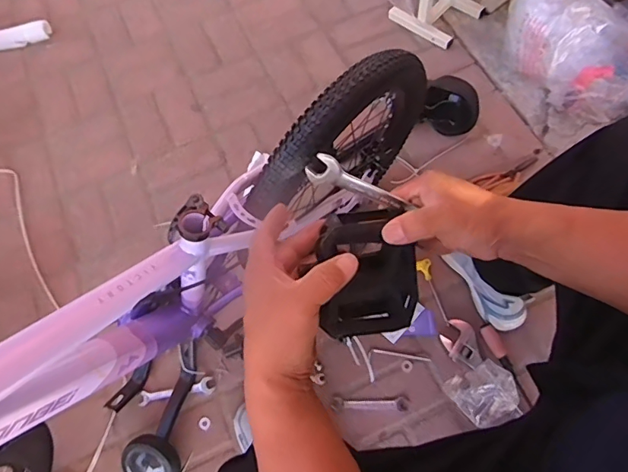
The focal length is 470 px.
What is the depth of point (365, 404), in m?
0.913
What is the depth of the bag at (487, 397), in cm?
86.2
